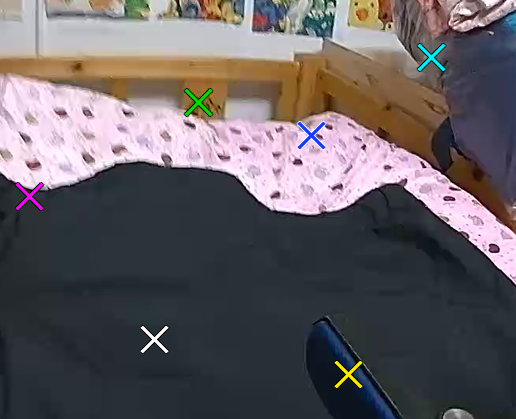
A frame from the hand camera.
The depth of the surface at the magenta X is 11.5 in.
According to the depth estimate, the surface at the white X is 8.6 in from the camera.
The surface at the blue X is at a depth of 30.8 in.
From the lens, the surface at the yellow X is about 4.0 in away.
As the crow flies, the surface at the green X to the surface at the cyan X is 24.7 in.
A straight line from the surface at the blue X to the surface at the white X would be 23.8 in long.
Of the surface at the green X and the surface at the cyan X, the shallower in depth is the surface at the cyan X.
